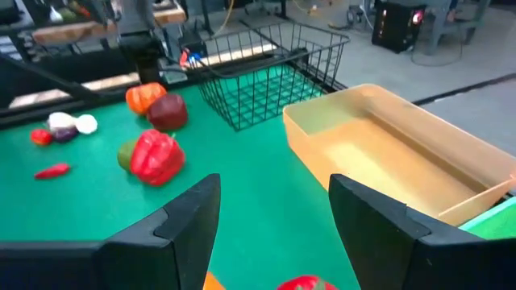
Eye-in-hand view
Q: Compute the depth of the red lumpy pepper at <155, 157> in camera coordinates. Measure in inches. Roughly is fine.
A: Around 15 in.
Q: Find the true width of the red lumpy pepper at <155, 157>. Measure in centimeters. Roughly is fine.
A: 7 cm or so.
